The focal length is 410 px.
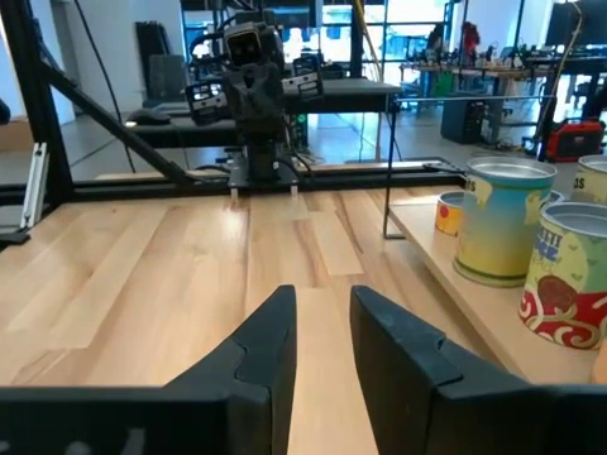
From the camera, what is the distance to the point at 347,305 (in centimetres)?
42.0

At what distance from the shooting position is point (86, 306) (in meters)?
0.42

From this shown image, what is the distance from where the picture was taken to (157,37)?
4.54 m

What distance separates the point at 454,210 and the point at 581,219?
0.530 feet

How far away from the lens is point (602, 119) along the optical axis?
148.97 inches

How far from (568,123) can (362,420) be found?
4279 millimetres

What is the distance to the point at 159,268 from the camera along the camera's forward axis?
0.49m

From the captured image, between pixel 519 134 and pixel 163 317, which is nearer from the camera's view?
pixel 163 317

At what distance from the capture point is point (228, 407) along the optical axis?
0.04m

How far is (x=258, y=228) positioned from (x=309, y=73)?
8.93 inches

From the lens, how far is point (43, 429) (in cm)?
3.5

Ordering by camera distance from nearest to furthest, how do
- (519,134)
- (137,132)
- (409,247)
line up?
(409,247), (137,132), (519,134)

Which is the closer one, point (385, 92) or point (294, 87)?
point (294, 87)

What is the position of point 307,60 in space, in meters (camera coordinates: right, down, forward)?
(0.006, -0.227, 0.556)

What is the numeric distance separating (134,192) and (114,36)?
4732 mm

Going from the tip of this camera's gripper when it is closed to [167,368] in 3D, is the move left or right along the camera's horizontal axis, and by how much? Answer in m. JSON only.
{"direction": "left", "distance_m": 0.119}

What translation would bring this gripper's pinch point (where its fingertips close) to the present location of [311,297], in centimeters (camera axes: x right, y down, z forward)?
(0.2, 5.5, 32.3)

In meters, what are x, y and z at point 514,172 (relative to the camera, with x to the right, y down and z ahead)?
(0.176, -0.046, 0.348)

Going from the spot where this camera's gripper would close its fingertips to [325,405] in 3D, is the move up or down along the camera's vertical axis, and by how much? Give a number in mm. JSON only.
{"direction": "down", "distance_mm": 111}

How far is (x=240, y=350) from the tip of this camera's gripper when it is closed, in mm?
44

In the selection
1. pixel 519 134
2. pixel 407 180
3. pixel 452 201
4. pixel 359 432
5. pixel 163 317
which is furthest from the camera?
pixel 519 134

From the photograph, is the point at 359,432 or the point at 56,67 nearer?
the point at 359,432

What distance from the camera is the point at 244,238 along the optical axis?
22.53 inches

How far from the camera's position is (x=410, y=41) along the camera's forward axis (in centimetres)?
460.0

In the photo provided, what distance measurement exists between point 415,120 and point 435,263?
17.053 ft

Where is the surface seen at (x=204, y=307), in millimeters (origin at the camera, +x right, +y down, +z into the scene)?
(-101, 82, 415)
